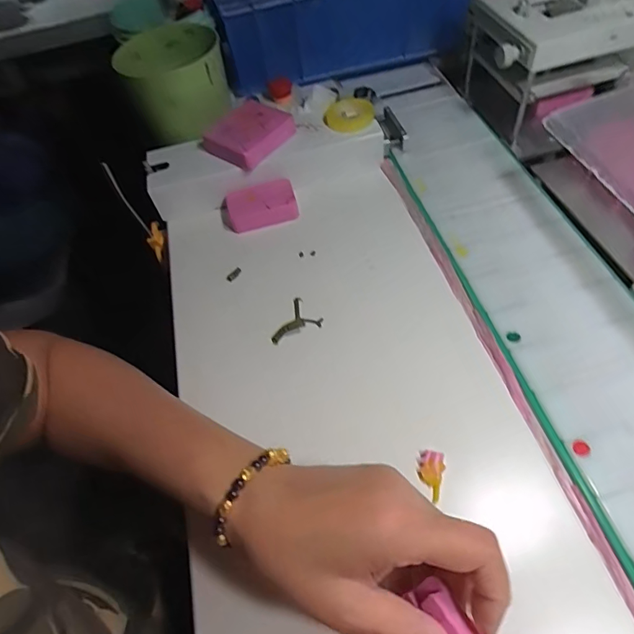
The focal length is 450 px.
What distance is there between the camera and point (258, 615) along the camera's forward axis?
28.2 cm

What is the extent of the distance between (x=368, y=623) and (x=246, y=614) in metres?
0.116

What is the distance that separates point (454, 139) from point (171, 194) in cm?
31.8

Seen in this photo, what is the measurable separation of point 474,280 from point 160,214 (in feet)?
1.100

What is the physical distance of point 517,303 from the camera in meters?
0.379

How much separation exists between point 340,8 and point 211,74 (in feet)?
0.642

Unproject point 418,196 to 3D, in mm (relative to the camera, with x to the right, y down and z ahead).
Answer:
(103, -122, 458)

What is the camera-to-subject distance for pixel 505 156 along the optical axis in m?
0.489

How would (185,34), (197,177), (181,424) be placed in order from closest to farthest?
(181,424)
(197,177)
(185,34)

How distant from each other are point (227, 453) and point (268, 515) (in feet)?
0.164

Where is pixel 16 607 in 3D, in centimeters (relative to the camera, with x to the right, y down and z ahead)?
(-12.9, 12.4, 19.4)

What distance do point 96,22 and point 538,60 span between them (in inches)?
31.19

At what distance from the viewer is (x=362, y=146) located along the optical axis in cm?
49.1

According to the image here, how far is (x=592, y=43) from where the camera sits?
1.407ft

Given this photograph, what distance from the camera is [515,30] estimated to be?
46.5 cm

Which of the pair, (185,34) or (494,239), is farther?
(185,34)

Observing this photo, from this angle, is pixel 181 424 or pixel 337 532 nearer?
pixel 337 532

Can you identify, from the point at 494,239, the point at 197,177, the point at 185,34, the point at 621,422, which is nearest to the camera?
the point at 621,422

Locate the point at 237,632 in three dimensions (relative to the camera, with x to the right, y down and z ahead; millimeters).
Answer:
(-49, 194, 277)

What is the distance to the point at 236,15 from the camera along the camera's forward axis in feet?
1.761

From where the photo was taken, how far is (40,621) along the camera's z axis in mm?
200

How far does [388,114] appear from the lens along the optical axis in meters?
0.539
